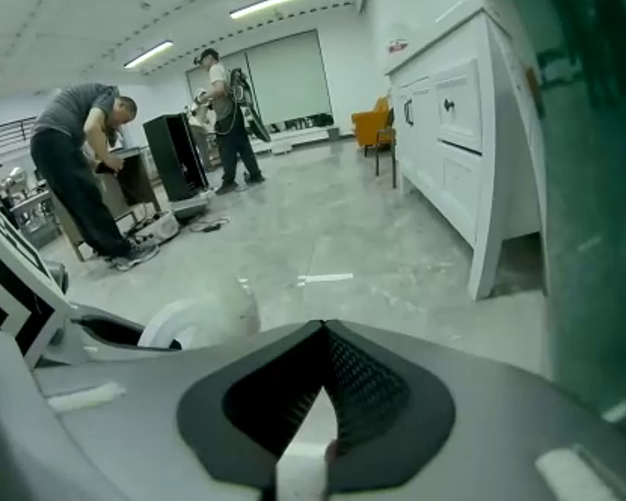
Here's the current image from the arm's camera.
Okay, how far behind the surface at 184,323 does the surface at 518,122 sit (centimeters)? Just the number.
14.9
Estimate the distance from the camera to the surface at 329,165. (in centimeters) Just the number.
248.7
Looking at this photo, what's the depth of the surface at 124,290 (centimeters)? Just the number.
105.3
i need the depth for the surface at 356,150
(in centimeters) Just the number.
304.4
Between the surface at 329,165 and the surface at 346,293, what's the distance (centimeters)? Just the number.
205.0
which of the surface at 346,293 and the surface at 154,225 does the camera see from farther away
surface at 154,225
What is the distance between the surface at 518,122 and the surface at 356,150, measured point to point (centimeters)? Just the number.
296.8
